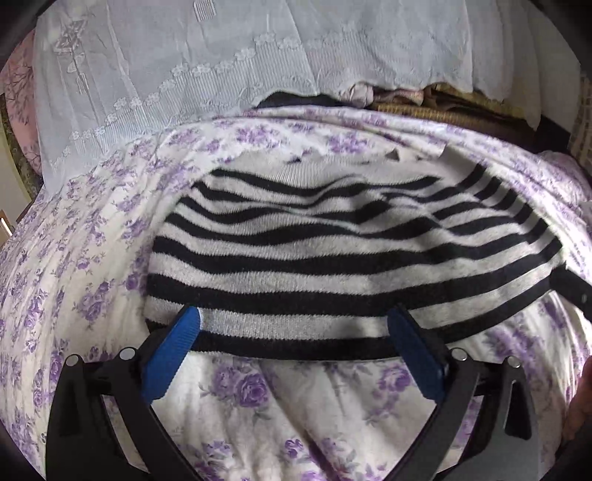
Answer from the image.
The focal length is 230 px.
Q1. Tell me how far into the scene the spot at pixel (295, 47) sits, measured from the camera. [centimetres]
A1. Looks like 40.4 centimeters.

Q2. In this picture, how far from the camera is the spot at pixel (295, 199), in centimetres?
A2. Somewhere near 21.9 centimeters.

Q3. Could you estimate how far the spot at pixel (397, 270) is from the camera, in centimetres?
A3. Roughly 13.5 centimeters from the viewpoint.

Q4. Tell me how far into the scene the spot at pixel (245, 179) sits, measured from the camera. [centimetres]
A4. Roughly 22.0 centimeters from the viewpoint.

